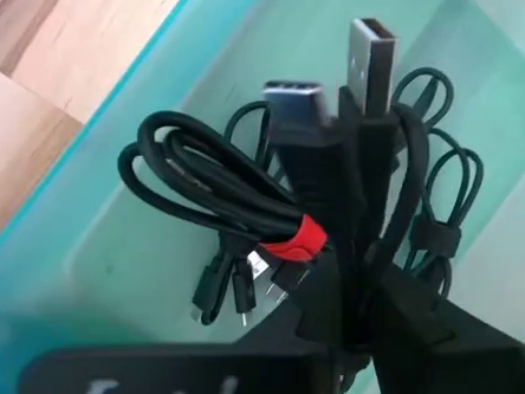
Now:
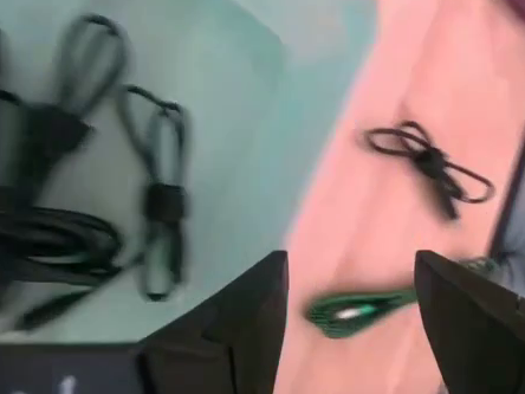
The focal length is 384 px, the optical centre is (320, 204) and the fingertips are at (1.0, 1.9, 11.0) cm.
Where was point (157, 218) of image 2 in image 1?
[423, 246]
